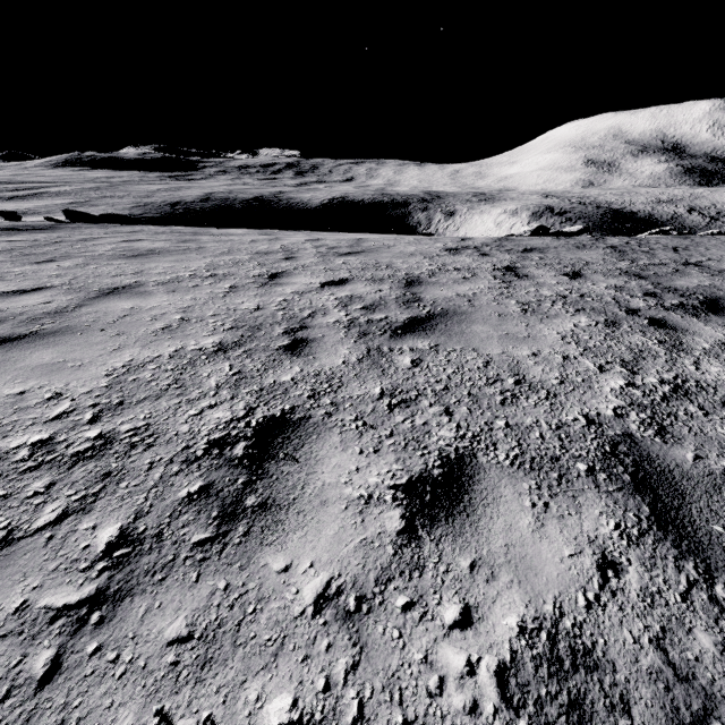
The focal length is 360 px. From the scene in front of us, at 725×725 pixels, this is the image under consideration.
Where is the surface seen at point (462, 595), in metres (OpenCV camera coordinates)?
(0.39, 0.91, 1.41)

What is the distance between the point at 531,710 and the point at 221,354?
299 cm

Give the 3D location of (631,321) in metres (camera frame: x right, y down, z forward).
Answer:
(3.13, -0.48, 4.21)

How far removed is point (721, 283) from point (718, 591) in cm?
665

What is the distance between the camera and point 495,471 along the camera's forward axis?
6.59ft

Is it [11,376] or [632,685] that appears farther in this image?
[11,376]

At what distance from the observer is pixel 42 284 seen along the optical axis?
16.5 ft

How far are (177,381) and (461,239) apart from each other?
8653 mm

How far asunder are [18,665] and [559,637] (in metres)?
1.83

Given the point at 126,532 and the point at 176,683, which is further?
the point at 126,532

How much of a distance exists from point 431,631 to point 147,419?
6.70ft

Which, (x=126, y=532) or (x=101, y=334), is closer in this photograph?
(x=126, y=532)

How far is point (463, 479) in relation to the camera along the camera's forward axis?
76.9 inches

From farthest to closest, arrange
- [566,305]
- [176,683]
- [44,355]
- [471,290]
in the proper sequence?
[471,290] > [566,305] > [44,355] > [176,683]

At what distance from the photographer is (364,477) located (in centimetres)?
195

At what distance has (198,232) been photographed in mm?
10547

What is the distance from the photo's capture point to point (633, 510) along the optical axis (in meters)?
1.80

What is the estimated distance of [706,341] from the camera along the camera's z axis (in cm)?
372

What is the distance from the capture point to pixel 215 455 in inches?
81.6

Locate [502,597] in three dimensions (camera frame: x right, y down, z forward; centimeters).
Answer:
(54, 91, 141)

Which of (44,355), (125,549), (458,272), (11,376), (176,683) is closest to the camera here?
(176,683)

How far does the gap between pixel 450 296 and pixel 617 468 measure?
3272 mm

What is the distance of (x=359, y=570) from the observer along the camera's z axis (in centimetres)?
149
